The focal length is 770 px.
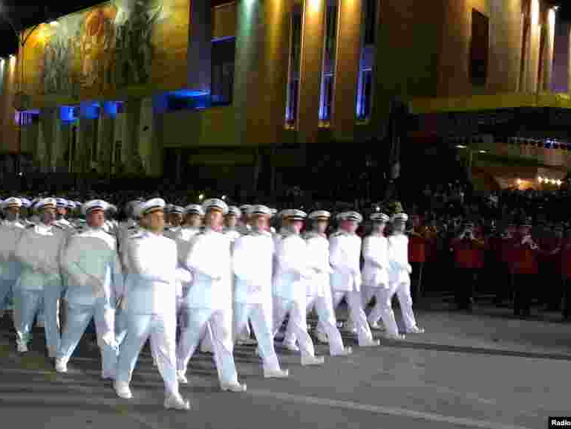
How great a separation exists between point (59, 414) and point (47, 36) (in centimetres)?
5063

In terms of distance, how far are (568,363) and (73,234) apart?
670cm

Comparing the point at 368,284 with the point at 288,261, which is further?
the point at 368,284

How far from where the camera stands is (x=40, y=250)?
31.0ft

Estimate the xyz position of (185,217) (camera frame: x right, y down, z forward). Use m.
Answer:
(-1.35, 0.04, 10.31)

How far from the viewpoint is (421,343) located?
11457 mm

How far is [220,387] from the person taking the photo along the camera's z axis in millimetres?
8019

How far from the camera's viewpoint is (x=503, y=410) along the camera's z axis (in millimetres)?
7603

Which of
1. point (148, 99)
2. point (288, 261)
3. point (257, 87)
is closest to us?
point (288, 261)

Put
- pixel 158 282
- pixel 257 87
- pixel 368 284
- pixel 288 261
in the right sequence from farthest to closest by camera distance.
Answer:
pixel 257 87 → pixel 368 284 → pixel 288 261 → pixel 158 282

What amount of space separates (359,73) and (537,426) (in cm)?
2357

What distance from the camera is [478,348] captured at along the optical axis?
36.7ft

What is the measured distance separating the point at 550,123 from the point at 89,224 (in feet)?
46.9

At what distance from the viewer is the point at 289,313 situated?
9.70 metres

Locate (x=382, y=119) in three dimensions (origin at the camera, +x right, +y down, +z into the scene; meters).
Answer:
(3.59, -3.51, 28.44)

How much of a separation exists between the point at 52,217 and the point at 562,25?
3502 cm

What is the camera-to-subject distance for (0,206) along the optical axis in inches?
456

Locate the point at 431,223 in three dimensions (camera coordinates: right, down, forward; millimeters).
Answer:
(3447, 210, 18150)

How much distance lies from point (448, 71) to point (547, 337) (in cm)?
1666

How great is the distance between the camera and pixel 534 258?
1507 centimetres

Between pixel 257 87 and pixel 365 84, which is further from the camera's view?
pixel 257 87

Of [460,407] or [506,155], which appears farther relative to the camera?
[506,155]

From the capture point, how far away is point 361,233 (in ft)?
58.4
